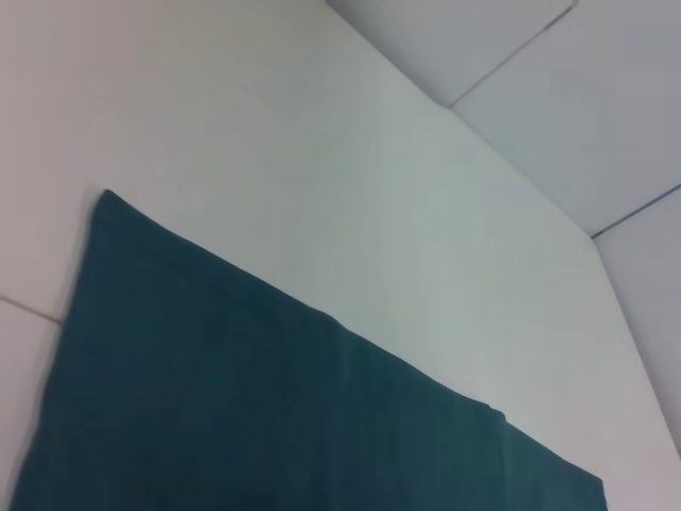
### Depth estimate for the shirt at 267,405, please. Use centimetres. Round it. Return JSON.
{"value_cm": 37}

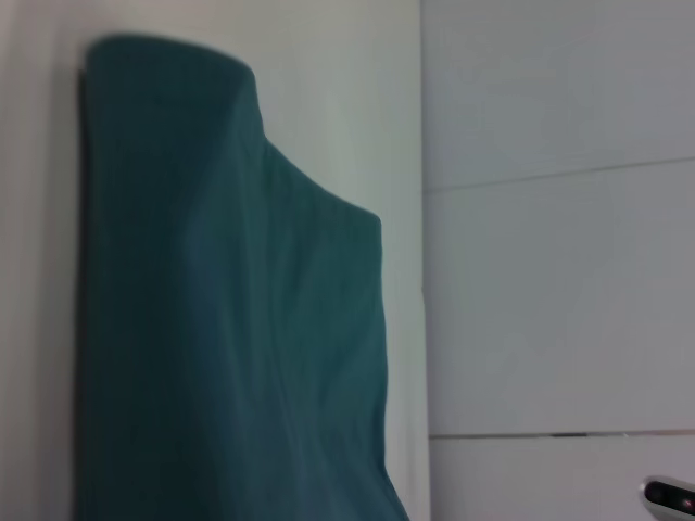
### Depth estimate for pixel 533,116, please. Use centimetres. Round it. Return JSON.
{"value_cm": 103}

